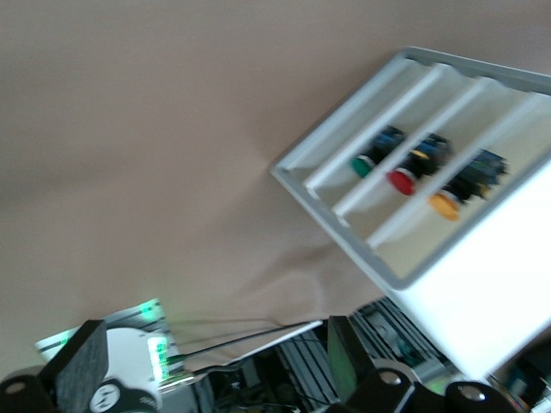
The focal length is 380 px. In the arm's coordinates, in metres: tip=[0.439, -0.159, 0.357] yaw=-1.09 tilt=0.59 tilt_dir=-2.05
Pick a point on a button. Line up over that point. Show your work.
Button: at (444, 202)
Spot straight below the gripper: (124, 89)
Gap right in the picture ≈ 0.283 m
Gap up in the picture ≈ -0.089 m
Picture right, in the arm's axes = (cos(yaw), sin(yaw)) = (cos(-1.09), sin(-1.09)) = (0.462, -0.887)
Picture up, in the arm's axes = (-sin(yaw), cos(yaw)) = (0.887, 0.462)
Move = gap right * picture right + gap up * picture up = 0.283 * (0.462, -0.887) + (-0.089) * (0.887, 0.462) = (0.052, -0.292) m
Goal = tip + move = (0.439, -0.159) + (0.052, -0.292) = (0.491, -0.451) m
Length of the move = sqrt(0.052^2 + (-0.292)^2) = 0.297 m
Already lined up (within 0.02 m)? 0.297 >= 0.02, so no
